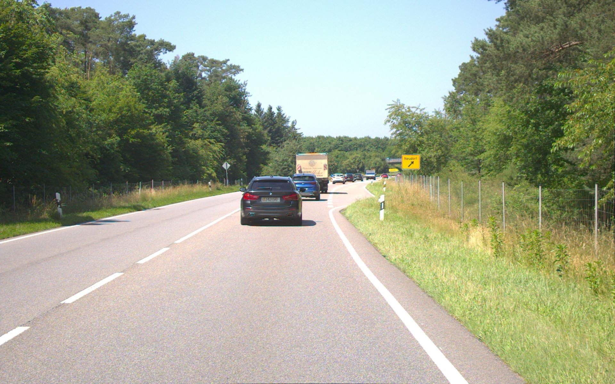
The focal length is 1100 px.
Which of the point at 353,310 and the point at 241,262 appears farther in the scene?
the point at 241,262

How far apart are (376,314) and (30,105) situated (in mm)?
32888

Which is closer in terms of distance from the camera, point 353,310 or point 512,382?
point 512,382

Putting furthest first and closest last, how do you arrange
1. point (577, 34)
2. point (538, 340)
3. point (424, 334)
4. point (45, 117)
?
point (45, 117) > point (577, 34) > point (424, 334) > point (538, 340)

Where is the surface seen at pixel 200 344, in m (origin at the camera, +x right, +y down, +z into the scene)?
(-0.95, 1.41, 9.94)

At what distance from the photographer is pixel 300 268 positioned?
1792 centimetres

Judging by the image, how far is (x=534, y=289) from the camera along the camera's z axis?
13.4 meters

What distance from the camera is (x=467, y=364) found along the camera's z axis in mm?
8925

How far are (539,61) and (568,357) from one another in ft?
79.3

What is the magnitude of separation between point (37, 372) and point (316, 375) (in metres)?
2.14

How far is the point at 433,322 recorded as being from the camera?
11459mm

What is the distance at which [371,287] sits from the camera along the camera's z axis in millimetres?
15024

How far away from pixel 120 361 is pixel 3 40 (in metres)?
34.0

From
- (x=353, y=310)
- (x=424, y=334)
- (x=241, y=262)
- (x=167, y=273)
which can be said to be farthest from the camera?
(x=241, y=262)

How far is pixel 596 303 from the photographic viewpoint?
1222cm

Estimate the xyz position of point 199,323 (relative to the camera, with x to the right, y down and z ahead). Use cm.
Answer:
(-109, 139, 1132)

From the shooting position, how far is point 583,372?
7836mm

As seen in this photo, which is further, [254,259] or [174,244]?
[174,244]

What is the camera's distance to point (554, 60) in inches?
1242

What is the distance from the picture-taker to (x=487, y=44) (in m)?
34.0

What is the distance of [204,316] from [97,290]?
2.84 meters

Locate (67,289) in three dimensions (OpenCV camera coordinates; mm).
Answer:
(-3144, 1326, 14473)

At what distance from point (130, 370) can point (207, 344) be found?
140cm
